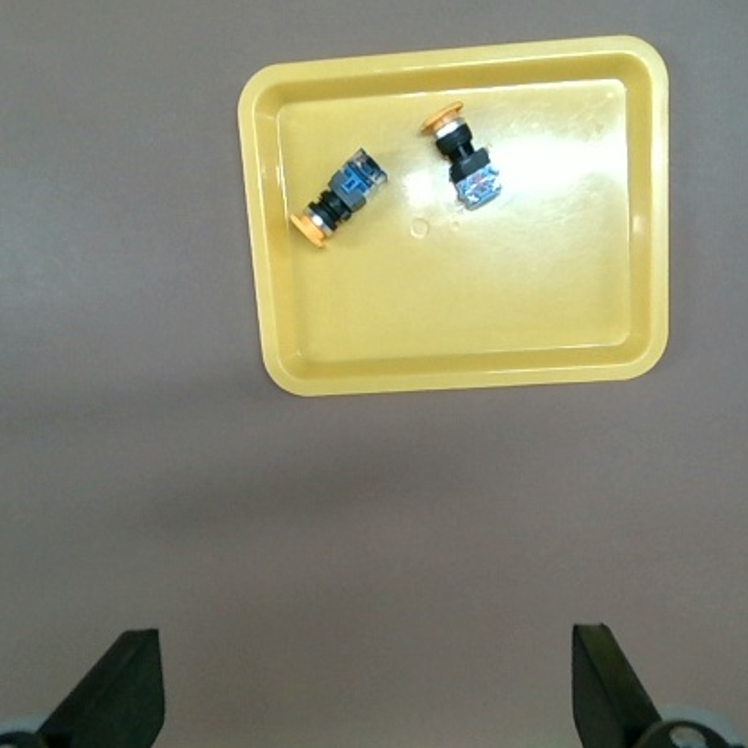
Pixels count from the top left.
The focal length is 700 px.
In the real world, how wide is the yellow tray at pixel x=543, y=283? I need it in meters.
0.330 m
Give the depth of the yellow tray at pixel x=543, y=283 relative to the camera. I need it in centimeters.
58.4 cm
